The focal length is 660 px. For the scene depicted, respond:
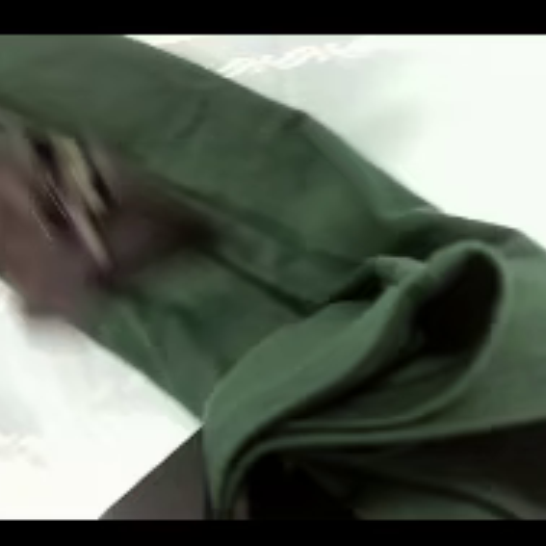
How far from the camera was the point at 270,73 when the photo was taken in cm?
36.1

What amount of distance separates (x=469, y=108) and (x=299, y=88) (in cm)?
8.6

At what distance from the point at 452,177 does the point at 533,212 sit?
40 millimetres

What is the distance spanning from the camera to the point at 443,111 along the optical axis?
13.04 inches

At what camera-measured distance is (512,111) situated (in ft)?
1.047

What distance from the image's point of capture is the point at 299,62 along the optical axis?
355 millimetres

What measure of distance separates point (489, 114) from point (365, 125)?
5.8 cm

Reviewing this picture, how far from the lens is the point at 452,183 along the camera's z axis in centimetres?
33.3

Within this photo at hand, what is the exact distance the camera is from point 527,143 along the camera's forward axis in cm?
31.9

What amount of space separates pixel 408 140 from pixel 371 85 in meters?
0.034

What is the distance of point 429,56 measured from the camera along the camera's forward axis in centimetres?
33.1

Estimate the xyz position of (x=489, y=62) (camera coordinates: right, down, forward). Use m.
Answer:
(0.099, -0.096, 0.321)

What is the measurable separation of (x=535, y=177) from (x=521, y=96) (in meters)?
0.037

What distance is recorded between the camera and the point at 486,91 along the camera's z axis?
0.322 metres

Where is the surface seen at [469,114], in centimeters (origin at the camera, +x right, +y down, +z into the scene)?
(9.2, -7.4, 32.6)

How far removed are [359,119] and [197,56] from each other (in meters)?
0.099

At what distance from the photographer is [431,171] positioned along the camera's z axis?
1.101 ft

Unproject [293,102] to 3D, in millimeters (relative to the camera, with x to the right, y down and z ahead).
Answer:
(10, -89, 356)
